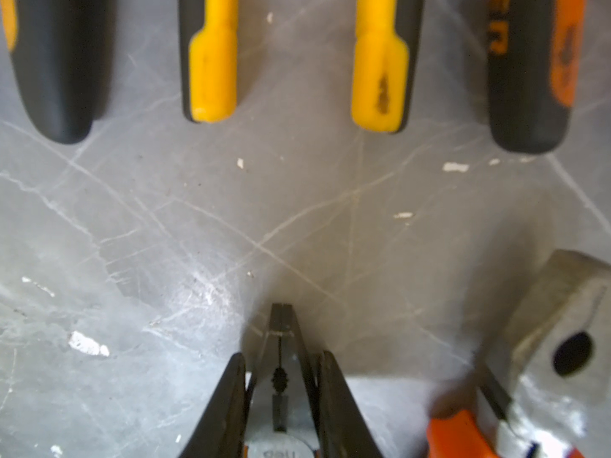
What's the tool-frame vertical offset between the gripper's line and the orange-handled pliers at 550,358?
Up 2.6 centimetres
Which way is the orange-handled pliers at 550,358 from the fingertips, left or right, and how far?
Right 6.6 centimetres
